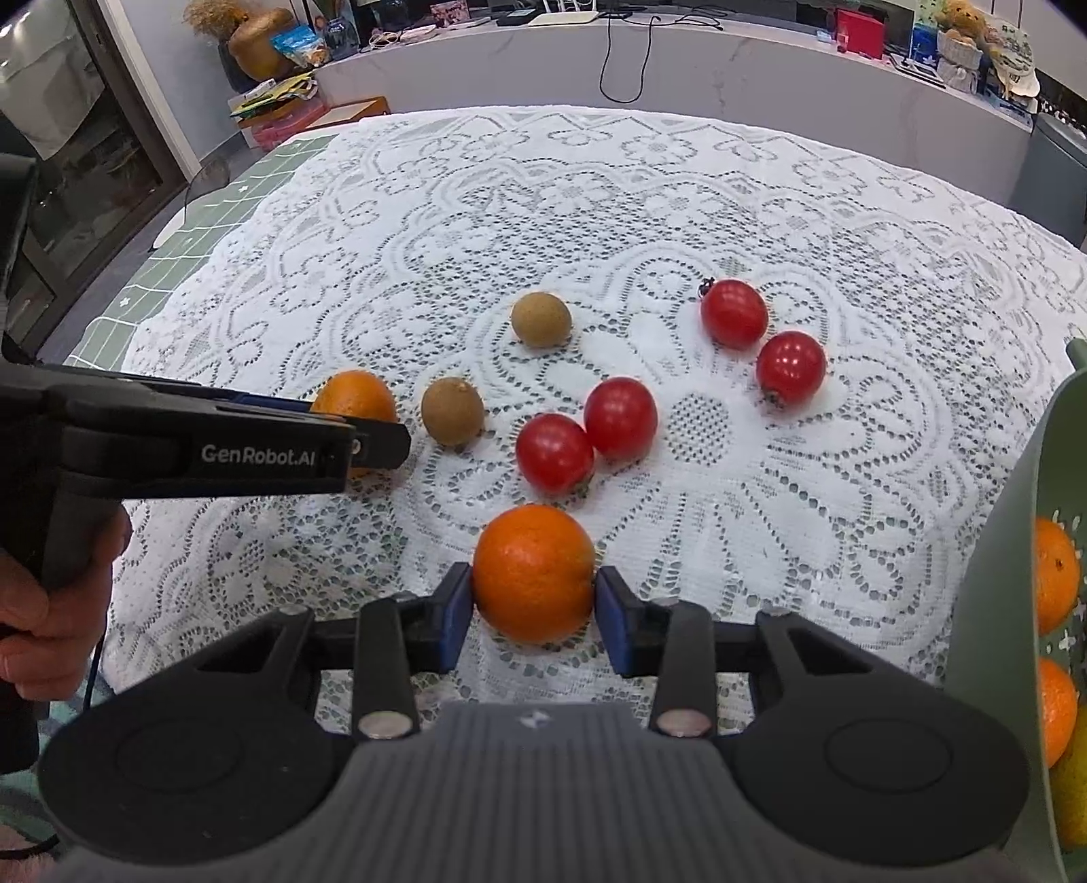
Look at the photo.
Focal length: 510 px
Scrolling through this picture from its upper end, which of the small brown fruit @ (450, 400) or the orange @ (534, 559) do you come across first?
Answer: The small brown fruit
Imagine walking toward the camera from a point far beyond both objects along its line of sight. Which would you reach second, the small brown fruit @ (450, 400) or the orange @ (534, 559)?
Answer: The orange
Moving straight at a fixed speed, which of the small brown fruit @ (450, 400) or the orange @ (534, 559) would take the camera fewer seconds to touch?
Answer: The orange
